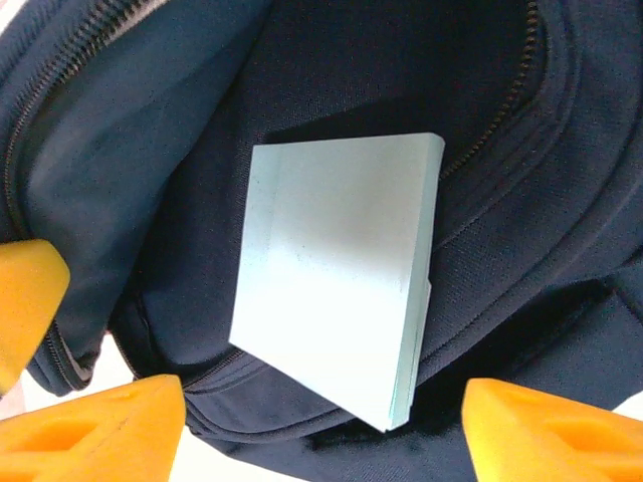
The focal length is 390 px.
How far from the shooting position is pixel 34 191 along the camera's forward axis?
4.97 inches

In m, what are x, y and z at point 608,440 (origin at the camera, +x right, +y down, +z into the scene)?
(0.049, 0.035, 0.067)

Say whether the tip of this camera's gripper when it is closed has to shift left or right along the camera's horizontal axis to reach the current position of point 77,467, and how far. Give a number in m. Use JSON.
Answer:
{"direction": "left", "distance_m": 0.037}

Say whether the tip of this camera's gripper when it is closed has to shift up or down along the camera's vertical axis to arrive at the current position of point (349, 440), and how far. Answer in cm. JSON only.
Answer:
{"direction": "down", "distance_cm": 4.6}

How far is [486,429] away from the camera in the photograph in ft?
0.265

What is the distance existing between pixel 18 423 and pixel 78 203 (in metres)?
0.092

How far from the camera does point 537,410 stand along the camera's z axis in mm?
72

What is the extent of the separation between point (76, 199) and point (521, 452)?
150 mm

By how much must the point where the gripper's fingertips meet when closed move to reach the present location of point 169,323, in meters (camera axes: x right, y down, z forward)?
(-0.078, 0.006, 0.101)

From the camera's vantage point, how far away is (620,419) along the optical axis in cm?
6.9

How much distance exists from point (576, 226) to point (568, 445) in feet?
0.175

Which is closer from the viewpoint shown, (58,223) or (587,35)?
(587,35)

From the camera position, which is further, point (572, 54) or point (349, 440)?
point (349, 440)

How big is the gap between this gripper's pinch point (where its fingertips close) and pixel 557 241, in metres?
0.067

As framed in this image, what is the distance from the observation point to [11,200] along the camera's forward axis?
0.406ft

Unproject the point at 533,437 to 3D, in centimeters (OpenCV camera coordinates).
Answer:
(3.5, 3.3, 6.4)

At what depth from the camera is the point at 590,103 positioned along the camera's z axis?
0.092m

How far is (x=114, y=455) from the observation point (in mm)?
65

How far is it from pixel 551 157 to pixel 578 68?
0.021 meters

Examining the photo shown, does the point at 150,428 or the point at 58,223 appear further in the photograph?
the point at 58,223

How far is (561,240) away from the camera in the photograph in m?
0.096

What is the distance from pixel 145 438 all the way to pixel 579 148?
0.114 m

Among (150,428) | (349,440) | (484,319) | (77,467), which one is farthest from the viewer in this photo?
(349,440)

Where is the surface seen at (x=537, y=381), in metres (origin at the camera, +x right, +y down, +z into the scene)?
(0.073, 0.048, 0.133)

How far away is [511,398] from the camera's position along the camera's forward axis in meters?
0.078

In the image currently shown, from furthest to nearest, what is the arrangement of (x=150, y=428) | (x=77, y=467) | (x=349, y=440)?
(x=349, y=440), (x=150, y=428), (x=77, y=467)

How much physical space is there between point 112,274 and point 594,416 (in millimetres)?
183
